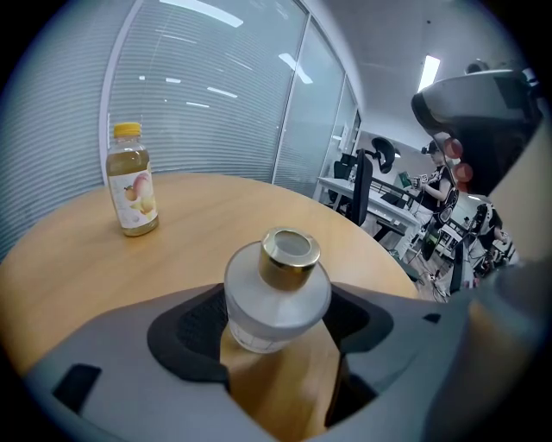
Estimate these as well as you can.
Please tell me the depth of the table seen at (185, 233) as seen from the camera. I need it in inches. ~7.7in.
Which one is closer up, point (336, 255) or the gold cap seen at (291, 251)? The gold cap seen at (291, 251).
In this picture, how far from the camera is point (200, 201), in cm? ~31.0cm.
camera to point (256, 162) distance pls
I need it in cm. ~92.0cm.
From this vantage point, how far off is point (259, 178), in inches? ~40.1in.
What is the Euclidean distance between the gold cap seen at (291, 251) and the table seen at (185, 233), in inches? ~8.3in.
